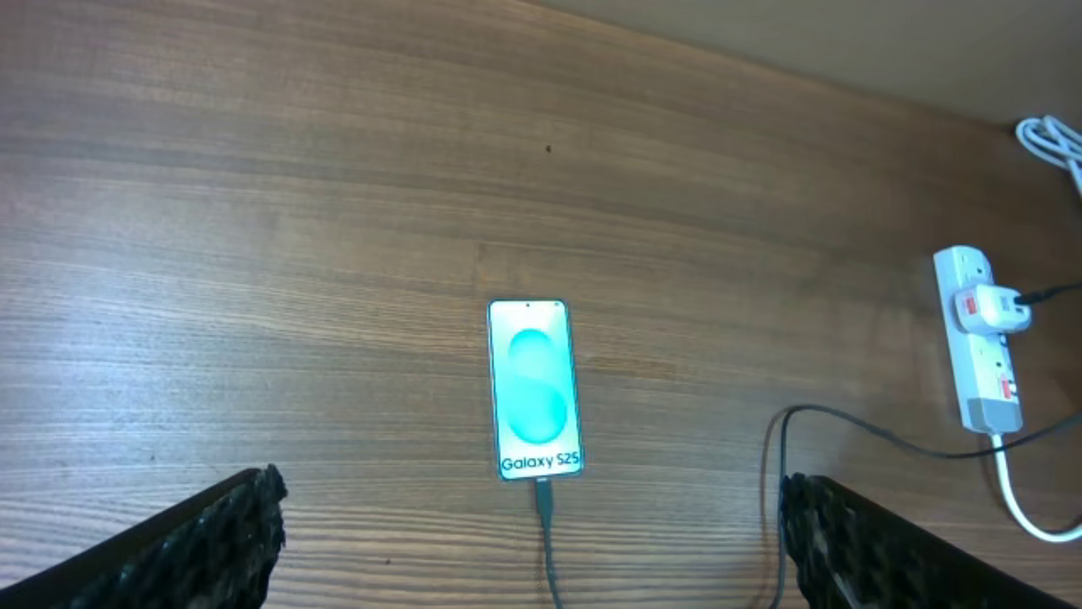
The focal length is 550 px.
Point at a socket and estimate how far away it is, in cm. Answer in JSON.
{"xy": [989, 406], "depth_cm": 55.9}
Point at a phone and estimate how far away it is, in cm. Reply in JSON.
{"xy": [535, 395], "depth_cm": 45.0}
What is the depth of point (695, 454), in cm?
47.9
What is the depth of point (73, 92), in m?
0.422
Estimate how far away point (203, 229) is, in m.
0.419
